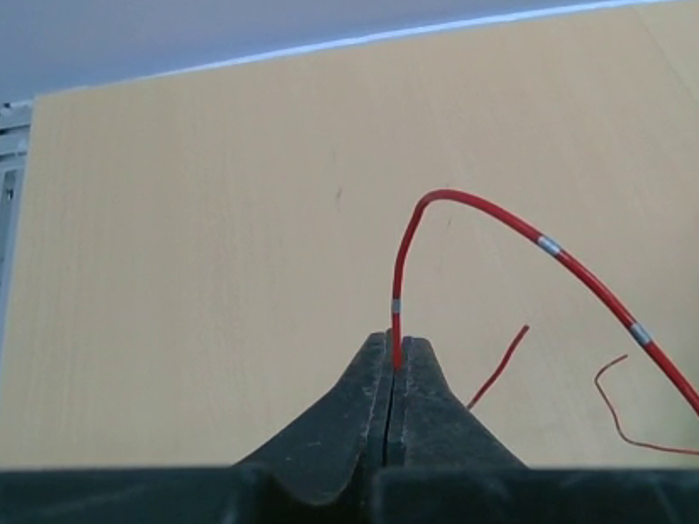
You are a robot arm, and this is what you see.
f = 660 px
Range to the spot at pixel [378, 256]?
17.0in, roughly.
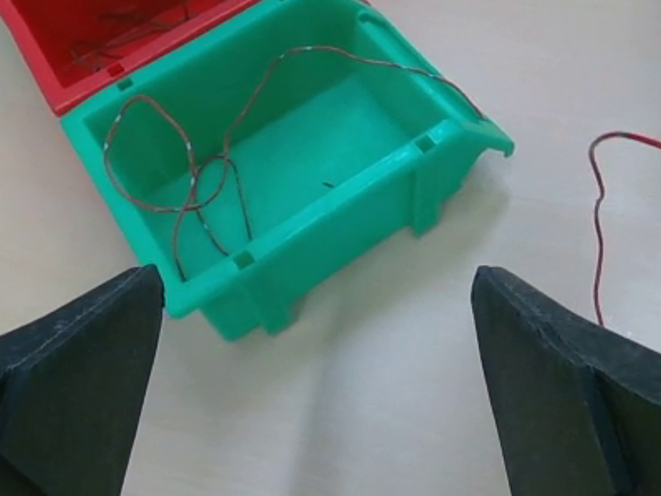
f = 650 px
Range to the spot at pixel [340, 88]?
14.9in, roughly.
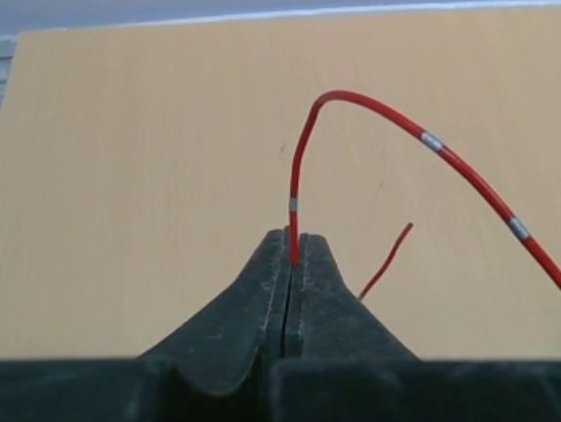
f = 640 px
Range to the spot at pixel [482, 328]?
15.7in, roughly.
